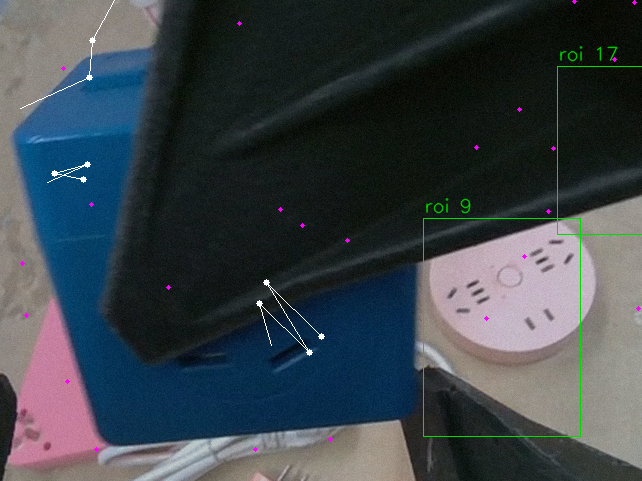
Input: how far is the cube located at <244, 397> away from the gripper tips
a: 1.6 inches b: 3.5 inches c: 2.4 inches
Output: a
